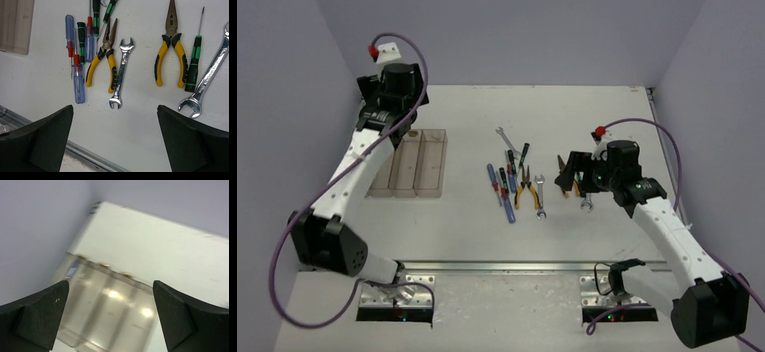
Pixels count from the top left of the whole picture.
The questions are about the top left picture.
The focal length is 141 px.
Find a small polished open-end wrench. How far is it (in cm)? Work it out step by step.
Position in the image: (120, 75)
Endpoints: (115, 102), (127, 44)
Size in the image = √((127 - 115)² + (102 - 44)²) = 59 px
Physical size ≈ 12.8 cm
Distance = focal length · physical size / size in the image = 141 · 12.8 / 59 = 30.6 cm
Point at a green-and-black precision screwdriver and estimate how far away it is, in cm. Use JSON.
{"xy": [193, 68], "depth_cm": 23.9}
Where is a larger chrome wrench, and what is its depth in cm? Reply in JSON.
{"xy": [211, 75], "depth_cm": 23.7}
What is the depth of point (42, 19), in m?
0.399
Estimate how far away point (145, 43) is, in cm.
28.3
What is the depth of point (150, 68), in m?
0.281
